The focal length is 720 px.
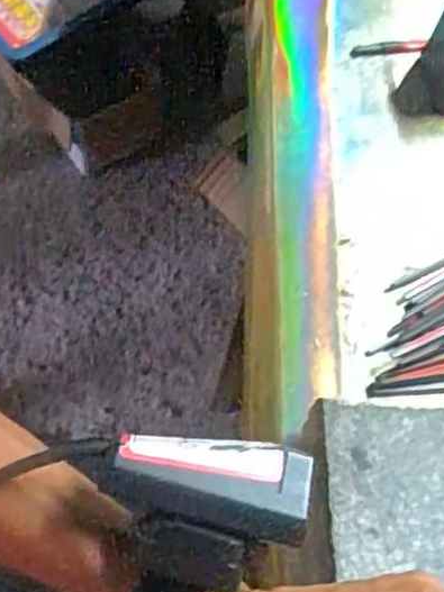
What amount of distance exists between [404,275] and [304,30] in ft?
0.666

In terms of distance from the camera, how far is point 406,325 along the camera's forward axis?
413mm

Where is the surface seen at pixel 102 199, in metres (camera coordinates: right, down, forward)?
(-0.168, -0.137, 1.021)

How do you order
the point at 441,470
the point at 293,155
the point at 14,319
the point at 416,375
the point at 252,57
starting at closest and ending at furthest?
the point at 441,470, the point at 416,375, the point at 293,155, the point at 252,57, the point at 14,319

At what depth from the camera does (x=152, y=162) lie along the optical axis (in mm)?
1022

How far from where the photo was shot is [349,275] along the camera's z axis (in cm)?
43.0

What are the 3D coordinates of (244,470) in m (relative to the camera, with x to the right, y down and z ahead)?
(0.007, 0.057, 0.241)

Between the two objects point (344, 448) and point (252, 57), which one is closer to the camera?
point (344, 448)

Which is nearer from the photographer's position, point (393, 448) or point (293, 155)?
point (393, 448)

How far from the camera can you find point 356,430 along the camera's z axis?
33.9 cm

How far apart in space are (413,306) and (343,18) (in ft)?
0.727

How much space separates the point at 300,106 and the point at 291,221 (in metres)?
0.094

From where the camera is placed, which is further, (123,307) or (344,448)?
(123,307)

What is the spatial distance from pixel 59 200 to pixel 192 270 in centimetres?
21.5

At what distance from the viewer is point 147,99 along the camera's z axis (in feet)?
3.265

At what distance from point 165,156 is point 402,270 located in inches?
25.23

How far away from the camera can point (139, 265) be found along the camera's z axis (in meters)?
1.006

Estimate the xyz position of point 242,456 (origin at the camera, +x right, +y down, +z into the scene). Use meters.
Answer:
(0.007, 0.053, 0.242)

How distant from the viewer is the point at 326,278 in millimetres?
431

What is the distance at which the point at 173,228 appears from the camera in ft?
3.348

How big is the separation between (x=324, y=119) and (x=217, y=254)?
540 mm

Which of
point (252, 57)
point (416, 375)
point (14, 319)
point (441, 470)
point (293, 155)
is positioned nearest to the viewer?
point (441, 470)

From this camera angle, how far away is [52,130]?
101.5 cm
